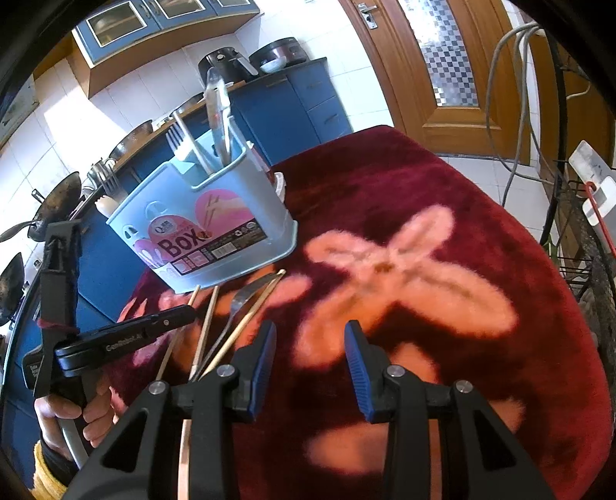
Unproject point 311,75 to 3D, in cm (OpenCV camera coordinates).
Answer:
(1.4, -107.6, 100.5)

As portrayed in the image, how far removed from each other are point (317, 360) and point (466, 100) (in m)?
1.476

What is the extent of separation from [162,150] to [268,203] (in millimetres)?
646

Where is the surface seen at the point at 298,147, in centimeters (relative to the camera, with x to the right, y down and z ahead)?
(-4.8, -59.2, 105.6)

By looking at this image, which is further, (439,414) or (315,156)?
(315,156)

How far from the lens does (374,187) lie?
0.830ft

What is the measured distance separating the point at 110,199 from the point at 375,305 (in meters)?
0.325

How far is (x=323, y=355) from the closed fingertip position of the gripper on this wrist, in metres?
0.023

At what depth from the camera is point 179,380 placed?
0.568 ft

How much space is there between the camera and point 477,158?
1052 mm

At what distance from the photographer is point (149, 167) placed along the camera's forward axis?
1.855ft

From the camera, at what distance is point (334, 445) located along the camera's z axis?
9.9 cm

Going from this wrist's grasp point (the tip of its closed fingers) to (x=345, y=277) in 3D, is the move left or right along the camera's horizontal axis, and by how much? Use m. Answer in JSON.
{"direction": "right", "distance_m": 0.027}

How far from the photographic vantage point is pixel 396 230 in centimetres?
19.4

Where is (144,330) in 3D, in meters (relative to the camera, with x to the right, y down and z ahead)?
(-0.117, 0.045, 0.136)

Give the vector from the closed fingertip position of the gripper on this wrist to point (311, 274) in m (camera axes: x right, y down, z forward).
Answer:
(0.001, -0.030, 0.070)

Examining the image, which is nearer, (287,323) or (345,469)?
(345,469)

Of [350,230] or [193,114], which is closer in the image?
[350,230]

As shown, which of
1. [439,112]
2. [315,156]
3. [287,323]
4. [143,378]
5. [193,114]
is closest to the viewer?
[287,323]

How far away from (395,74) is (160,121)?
1.317 metres

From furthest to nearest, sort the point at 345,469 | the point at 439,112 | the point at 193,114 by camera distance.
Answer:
the point at 439,112
the point at 193,114
the point at 345,469

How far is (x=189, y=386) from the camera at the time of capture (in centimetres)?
7.3

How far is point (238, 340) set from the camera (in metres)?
0.178

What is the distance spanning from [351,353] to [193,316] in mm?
177

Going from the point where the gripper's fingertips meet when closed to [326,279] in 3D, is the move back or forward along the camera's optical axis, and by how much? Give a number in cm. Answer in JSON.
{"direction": "forward", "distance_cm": 5.8}

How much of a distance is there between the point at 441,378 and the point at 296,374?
3.43 inches

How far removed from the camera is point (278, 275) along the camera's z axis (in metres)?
0.211
